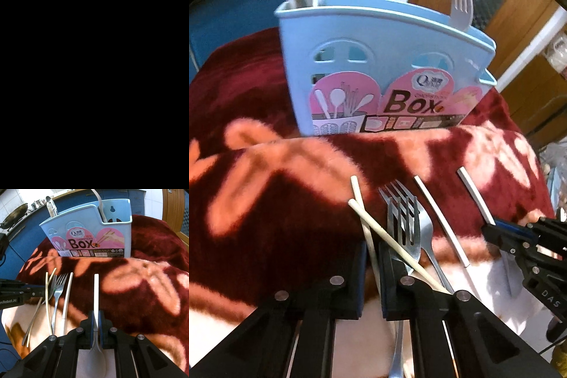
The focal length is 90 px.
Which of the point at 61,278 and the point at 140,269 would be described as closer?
the point at 140,269

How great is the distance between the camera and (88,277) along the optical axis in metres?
0.157

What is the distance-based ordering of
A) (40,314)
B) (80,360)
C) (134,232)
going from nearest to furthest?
1. (80,360)
2. (40,314)
3. (134,232)

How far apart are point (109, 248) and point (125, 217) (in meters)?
0.080

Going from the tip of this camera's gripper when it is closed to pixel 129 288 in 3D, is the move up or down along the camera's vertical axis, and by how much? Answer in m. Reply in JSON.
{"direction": "up", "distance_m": 0.038}

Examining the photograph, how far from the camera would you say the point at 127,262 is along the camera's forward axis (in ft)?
0.505

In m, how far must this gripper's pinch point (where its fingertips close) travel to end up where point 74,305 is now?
0.038

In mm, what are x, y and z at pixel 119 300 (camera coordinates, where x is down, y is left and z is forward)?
(24, -36, 123)

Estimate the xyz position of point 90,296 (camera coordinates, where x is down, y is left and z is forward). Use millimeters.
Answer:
(20, 6, 137)

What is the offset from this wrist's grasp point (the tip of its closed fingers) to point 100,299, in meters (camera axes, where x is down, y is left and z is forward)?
(-0.023, -0.006, 0.005)

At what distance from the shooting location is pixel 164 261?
156mm

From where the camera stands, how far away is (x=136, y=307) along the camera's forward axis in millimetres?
111

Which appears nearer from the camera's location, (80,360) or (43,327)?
(80,360)

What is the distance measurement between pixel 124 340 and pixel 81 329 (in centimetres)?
4.0

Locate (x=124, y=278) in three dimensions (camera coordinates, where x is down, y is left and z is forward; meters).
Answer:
(-0.009, -0.049, 0.140)

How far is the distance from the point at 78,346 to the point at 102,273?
12.1 centimetres

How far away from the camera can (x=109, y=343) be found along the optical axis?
0.208ft

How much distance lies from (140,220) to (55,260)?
0.344 metres

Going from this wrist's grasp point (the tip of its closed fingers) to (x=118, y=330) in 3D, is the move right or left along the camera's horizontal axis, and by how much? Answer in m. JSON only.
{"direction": "right", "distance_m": 0.021}

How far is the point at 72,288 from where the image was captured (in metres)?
0.154

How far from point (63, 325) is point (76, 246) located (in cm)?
15.2

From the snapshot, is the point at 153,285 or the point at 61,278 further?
the point at 61,278

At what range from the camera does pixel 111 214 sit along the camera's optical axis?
14.2 centimetres

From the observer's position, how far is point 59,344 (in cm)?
6.0

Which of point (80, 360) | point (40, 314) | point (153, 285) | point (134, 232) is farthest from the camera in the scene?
point (134, 232)

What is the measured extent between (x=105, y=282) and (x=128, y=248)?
0.269 feet

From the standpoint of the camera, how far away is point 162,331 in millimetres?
82
